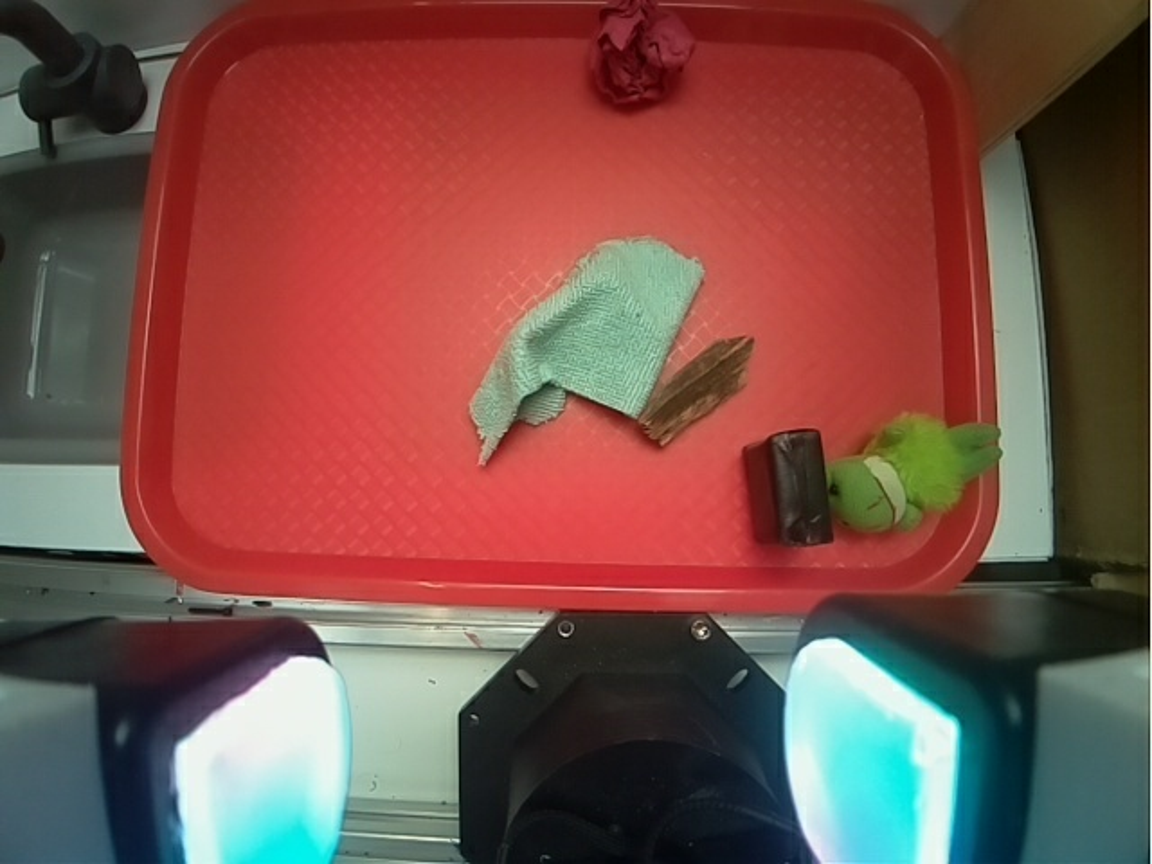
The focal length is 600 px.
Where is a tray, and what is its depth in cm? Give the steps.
Location: (323, 218)
Edges: (135, 306), (989, 306)
Size in the image = 989 - 135 = 854 px
Actual size ≈ 42.4 cm
Depth = focal length · actual size / size in the image = 600 · 42.4 / 854 = 29.8 cm
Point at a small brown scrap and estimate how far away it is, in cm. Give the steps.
Location: (701, 386)
Edges: (644, 431), (754, 344)
Size in the image = √((754 - 644)² + (431 - 344)²) = 140 px
Actual size ≈ 6.9 cm
Depth = focal length · actual size / size in the image = 600 · 6.9 / 140 = 29.6 cm
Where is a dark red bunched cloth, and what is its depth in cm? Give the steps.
Location: (638, 49)
Edges: (594, 54), (690, 54)
Size in the image = 690 - 594 = 96 px
Actual size ≈ 4.8 cm
Depth = focal length · actual size / size in the image = 600 · 4.8 / 96 = 30.0 cm
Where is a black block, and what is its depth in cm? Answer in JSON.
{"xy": [791, 485], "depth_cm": 25.4}
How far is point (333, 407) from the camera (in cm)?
29.8
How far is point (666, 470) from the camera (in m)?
0.294
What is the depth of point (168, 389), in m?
0.295
